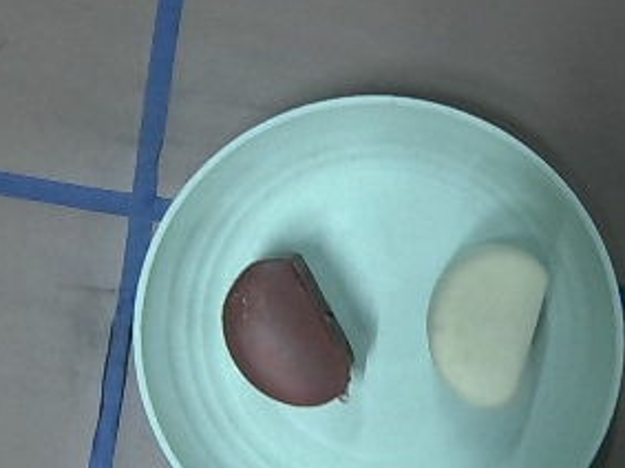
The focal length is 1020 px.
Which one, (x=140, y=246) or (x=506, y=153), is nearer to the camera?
(x=506, y=153)

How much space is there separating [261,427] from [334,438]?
3.2 cm

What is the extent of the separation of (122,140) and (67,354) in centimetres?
9.7

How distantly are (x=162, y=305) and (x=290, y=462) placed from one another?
0.09 m

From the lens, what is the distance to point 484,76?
42.3 cm

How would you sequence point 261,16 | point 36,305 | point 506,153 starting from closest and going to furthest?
point 506,153
point 261,16
point 36,305

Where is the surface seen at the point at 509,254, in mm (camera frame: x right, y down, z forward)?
(77, 8, 397)

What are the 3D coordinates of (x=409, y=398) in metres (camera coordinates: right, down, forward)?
(0.042, 0.071, 0.439)

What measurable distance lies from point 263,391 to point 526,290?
0.11 meters

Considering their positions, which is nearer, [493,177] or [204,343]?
[493,177]

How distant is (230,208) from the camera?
17.14 inches

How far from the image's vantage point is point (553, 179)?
0.40m

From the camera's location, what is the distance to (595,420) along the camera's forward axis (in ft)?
1.35

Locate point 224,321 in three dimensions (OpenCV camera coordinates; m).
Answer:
(-0.034, 0.035, 0.413)

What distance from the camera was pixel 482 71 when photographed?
1.387 feet

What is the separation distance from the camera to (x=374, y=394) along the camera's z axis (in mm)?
441

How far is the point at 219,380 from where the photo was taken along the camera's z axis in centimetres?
44.7

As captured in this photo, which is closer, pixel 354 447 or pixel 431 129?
pixel 431 129

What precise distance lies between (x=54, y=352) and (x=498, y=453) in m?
0.20

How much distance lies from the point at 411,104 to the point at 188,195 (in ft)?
0.32

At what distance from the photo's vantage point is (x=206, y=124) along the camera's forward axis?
442mm

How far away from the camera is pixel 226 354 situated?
17.62 inches

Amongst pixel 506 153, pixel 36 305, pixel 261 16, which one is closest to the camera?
pixel 506 153
